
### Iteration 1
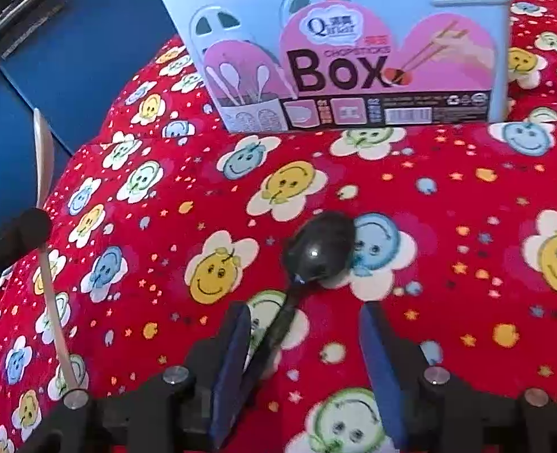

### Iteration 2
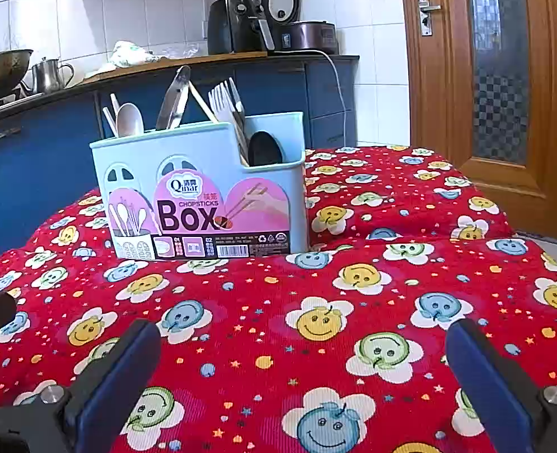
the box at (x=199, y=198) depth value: 27.1 centimetres.
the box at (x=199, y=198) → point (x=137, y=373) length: 19.7 centimetres.
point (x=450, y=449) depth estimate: 10.6 centimetres.
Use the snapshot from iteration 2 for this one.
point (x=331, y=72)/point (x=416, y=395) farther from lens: Point (x=331, y=72).
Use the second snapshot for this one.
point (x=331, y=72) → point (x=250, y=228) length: 134.0 centimetres.
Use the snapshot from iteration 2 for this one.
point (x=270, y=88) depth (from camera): 116.1 centimetres.
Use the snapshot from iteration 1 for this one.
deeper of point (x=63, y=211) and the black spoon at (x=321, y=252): Point (x=63, y=211).
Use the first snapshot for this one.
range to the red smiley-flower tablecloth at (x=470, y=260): 12.2 centimetres.
